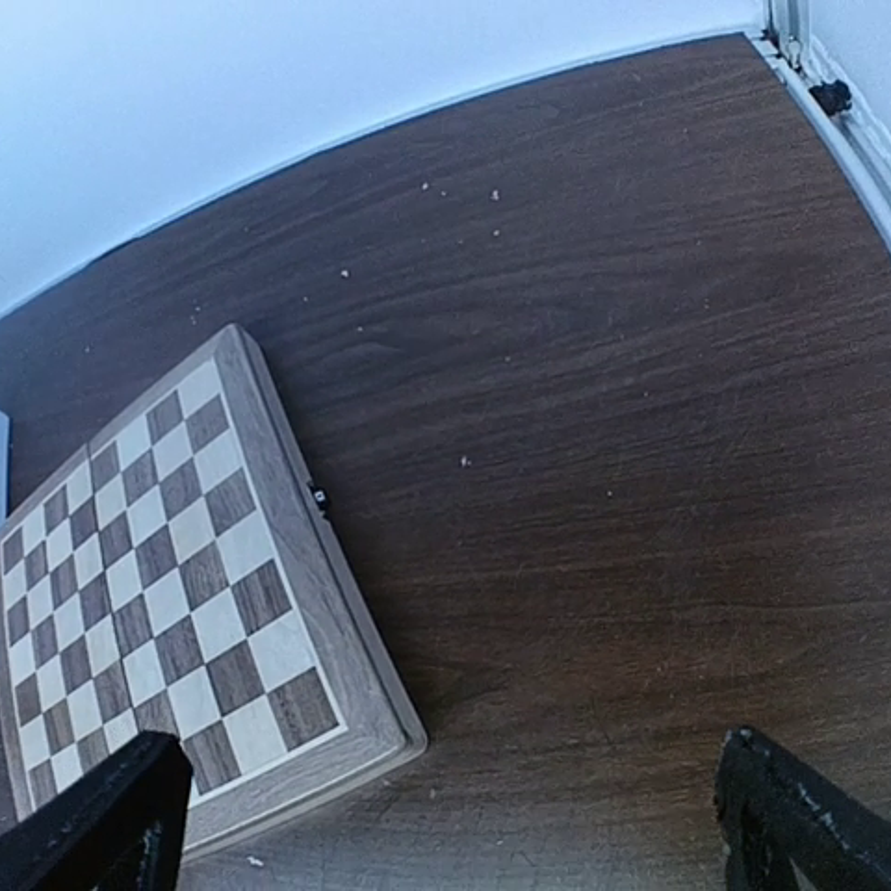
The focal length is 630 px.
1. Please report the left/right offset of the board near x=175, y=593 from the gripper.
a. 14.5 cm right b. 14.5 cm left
b
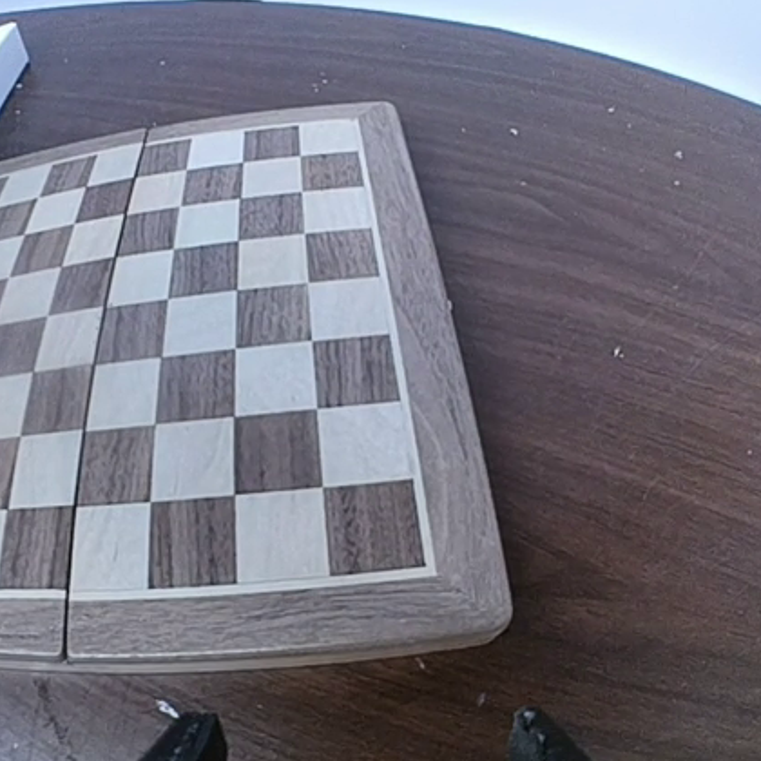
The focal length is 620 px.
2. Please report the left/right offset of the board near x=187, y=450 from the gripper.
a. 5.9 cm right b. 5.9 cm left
b
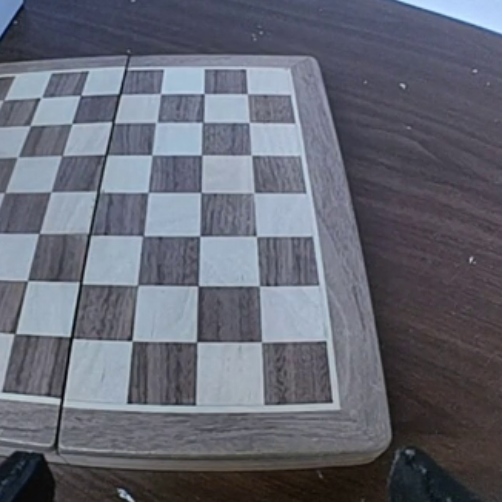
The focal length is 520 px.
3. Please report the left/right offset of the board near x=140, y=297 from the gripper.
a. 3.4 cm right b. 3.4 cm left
b
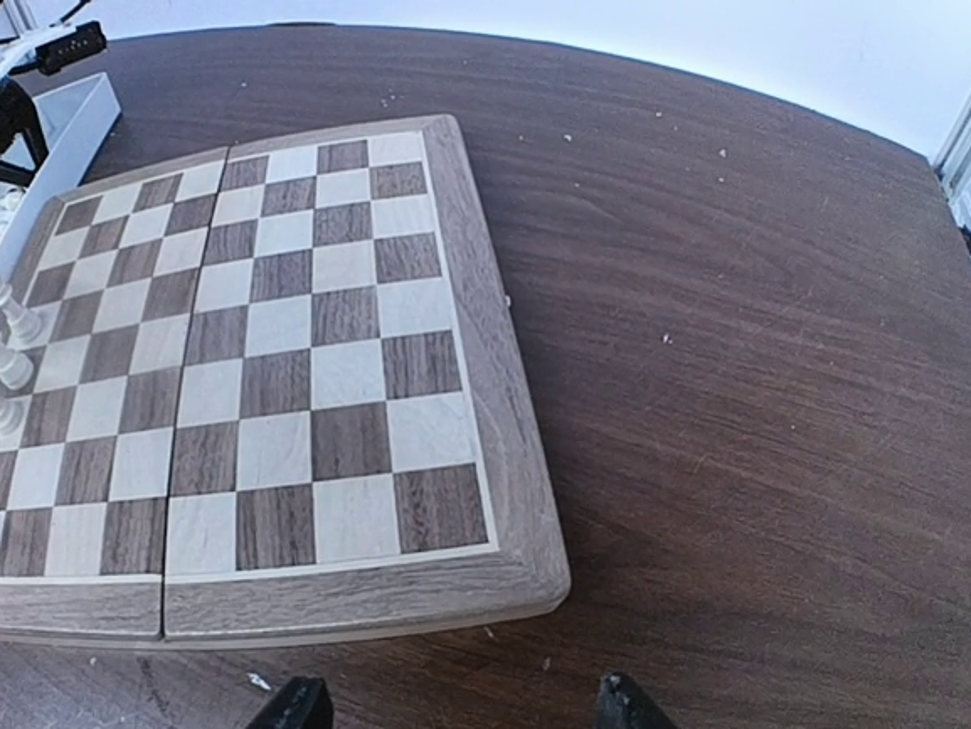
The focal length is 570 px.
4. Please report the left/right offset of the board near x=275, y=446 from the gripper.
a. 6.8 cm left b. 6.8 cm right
a
